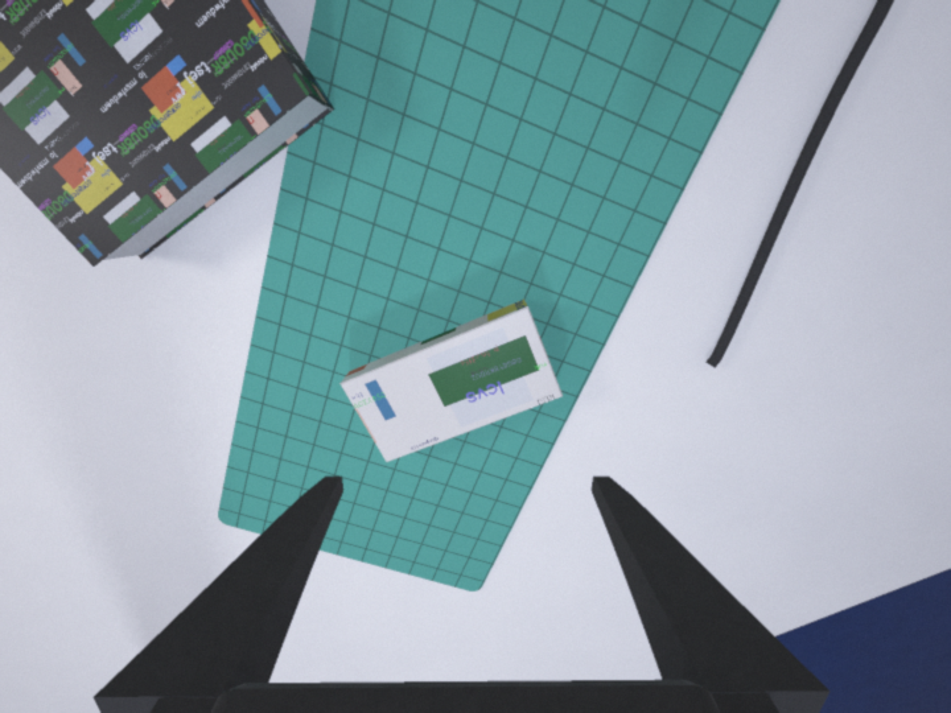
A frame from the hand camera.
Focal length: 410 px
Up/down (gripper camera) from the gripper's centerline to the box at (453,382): up
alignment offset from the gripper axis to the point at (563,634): right: 0.078 metres, then down: 0.226 metres
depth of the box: 0.236 metres
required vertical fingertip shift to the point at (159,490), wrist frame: down: 0.079 metres
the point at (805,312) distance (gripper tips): 0.229 metres
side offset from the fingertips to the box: left: 0.009 metres
